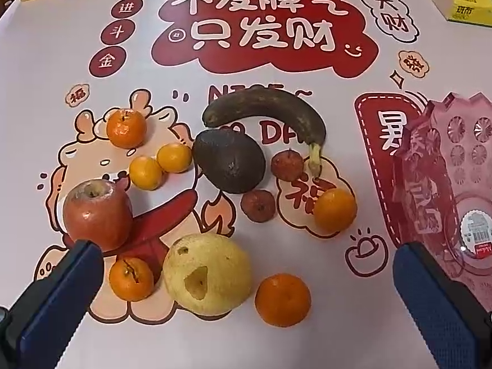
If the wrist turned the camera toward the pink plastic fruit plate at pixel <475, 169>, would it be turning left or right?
right
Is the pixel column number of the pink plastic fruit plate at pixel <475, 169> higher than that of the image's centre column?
yes
